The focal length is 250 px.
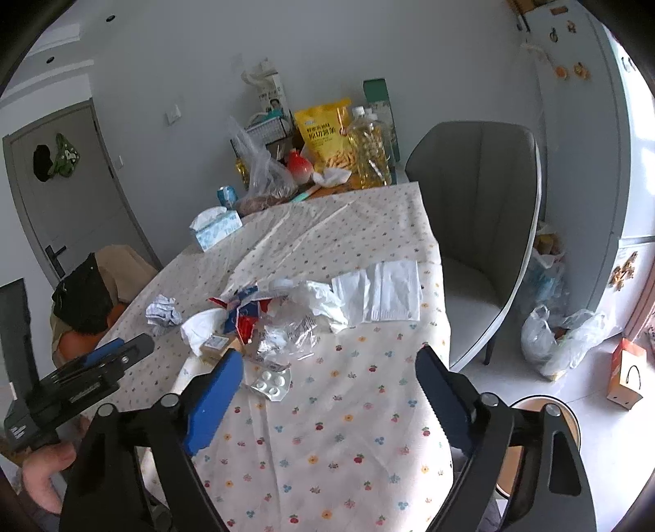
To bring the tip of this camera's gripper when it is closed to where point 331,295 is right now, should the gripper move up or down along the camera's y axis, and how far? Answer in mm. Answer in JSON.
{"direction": "up", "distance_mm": 22}

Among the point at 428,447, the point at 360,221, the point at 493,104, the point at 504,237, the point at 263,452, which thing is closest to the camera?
the point at 428,447

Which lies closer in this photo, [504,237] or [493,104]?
[504,237]

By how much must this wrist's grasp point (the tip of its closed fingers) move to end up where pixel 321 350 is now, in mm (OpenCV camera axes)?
(-8, 37, 131)

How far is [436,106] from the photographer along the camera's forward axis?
768mm

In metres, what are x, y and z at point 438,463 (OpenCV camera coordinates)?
(0.085, 0.141, 0.142)

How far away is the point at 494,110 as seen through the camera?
0.688 meters

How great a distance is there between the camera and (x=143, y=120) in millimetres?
1002

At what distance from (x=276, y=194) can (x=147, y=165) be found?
121.1 centimetres

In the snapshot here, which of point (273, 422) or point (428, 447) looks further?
point (273, 422)

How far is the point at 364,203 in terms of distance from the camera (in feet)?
1.854

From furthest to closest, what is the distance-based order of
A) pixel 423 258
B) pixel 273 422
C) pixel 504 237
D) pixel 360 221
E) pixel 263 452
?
pixel 504 237
pixel 360 221
pixel 423 258
pixel 273 422
pixel 263 452

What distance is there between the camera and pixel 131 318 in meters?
0.447

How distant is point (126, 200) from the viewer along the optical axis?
55.20 inches

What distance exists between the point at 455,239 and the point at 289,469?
2.604ft

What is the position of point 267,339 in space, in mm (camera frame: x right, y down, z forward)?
(-64, 62, 258)

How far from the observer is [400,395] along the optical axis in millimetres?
191

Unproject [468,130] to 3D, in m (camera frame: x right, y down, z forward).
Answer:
(0.435, -0.465, 0.589)

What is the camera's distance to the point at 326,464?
0.159 metres

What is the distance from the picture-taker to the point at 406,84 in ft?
2.437

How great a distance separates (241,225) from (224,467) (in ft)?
2.050

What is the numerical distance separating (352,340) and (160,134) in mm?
1603

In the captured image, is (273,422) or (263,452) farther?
(273,422)

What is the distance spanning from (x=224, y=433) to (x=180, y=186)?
1.517 meters

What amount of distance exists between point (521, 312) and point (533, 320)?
0.233 metres

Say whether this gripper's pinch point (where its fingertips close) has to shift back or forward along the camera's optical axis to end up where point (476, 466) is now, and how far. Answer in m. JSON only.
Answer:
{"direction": "back", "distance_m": 0.088}

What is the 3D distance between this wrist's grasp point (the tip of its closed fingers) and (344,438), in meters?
0.102
